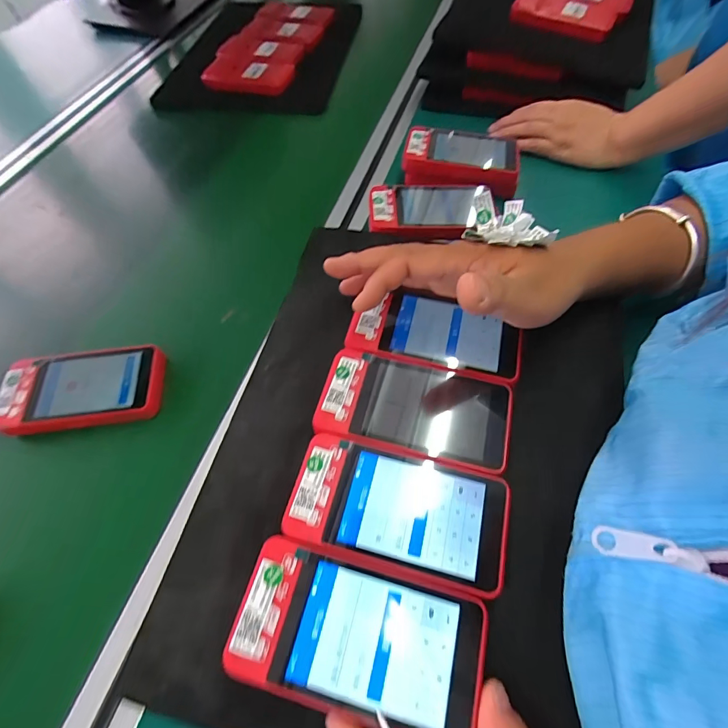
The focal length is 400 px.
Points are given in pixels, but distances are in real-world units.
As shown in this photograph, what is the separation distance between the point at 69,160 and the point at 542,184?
6.404ft

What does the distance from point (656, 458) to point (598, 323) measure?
0.155 metres

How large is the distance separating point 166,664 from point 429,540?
0.150 m

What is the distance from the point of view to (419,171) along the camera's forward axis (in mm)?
421

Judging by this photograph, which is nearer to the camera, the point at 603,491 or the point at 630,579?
the point at 630,579

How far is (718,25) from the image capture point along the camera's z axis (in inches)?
16.73

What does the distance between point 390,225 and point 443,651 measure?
318mm

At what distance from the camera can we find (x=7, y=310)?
192.1 centimetres

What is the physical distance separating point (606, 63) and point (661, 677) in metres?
0.630

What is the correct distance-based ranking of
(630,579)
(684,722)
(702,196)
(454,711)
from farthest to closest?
(702,196) → (454,711) → (630,579) → (684,722)

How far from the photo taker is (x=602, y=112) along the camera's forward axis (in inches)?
16.82

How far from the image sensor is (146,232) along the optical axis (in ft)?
6.588

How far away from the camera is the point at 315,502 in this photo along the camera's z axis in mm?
221

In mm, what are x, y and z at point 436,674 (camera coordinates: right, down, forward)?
(34, 144, 184)

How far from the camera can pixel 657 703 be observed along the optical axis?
132 millimetres

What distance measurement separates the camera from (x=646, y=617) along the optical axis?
14.3 centimetres

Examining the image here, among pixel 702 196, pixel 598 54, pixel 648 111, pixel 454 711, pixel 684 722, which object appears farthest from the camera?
pixel 598 54

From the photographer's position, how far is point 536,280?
0.743 feet

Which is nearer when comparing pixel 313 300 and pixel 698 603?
pixel 698 603

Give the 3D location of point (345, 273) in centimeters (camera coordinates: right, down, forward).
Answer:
(-1.4, -6.5, 28.4)

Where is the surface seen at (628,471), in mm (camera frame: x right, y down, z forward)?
(123, 50, 184)

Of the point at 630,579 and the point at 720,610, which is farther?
the point at 630,579

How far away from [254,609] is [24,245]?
2.328 metres
